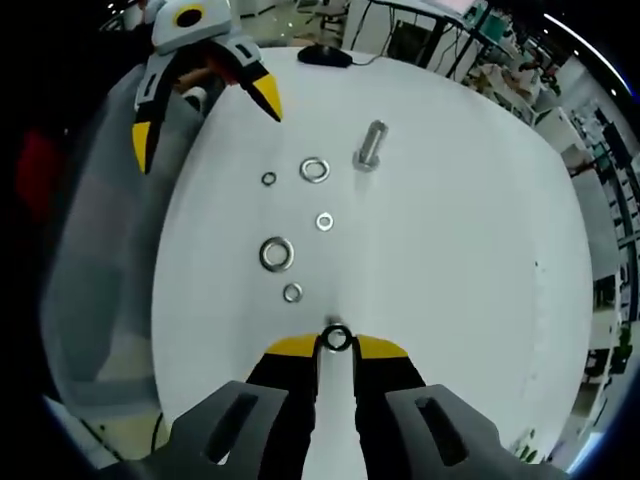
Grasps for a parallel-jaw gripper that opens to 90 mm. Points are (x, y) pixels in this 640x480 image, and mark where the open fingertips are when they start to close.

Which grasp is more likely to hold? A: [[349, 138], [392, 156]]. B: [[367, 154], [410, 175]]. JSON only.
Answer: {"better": "A", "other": "slips"}

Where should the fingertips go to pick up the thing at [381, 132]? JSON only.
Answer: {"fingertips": [[360, 138], [385, 151]]}

